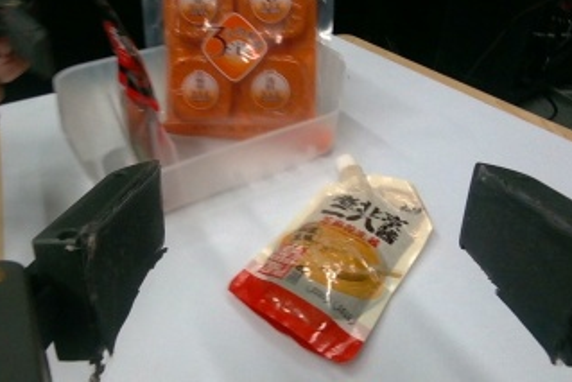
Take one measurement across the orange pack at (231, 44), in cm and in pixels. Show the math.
True span ≈ 14.5 cm
Edge pixels: (165, 44), (316, 44)
Span in pixels = 316 - 165 = 151 px
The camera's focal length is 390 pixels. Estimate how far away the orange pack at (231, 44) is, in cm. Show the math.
Distance = focal length * true span / span in pixels = 390 * 14.5 / 151 = 37.5 cm
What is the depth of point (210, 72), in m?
0.371
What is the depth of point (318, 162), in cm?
37.6
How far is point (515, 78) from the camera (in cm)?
144.8
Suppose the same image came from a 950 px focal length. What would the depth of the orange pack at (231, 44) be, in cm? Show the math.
Distance = focal length * true span / span in pixels = 950 * 14.5 / 151 = 91.2 cm
